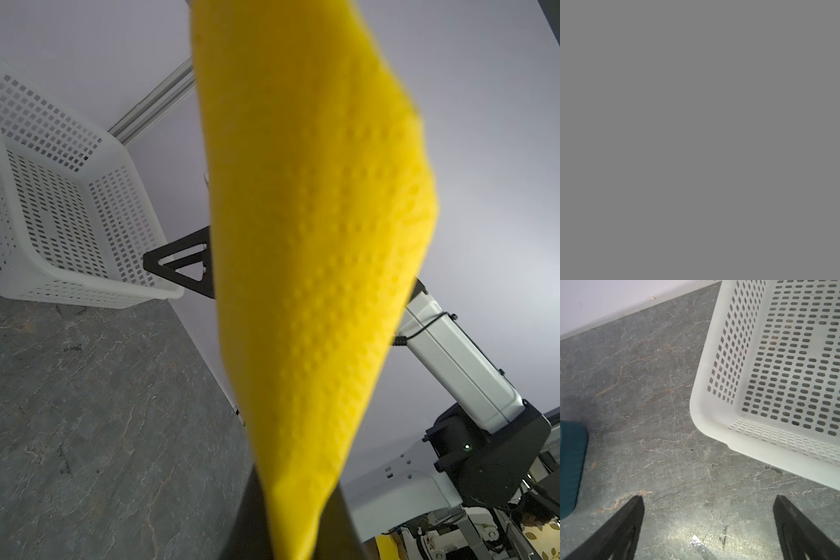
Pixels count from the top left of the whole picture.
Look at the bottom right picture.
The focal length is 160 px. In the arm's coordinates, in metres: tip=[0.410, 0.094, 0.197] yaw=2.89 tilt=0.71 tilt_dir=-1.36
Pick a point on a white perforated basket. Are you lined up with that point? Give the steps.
White perforated basket: pixel (700, 396)
Spot straight below the gripper: (745, 464)
Gap right in the picture: about -0.038 m
Gap up in the picture: about 0.087 m
Picture right, in the arm's axes = (cos(yaw), sin(yaw)) = (cos(2.89), sin(2.89)) = (-0.969, 0.249)
Picture up, in the arm's axes = (-sin(yaw), cos(yaw)) = (-0.249, -0.969)
Move = gap right * picture right + gap up * picture up = -0.038 * (-0.969, 0.249) + 0.087 * (-0.249, -0.969) = (0.015, -0.094) m
Goal = tip + move = (0.410, 0.094) + (0.015, -0.094) = (0.425, 0.000) m
Length of the move = sqrt(0.015^2 + (-0.094)^2) = 0.095 m
Lined up (within 0.02 m)? 0.095 >= 0.02, so no
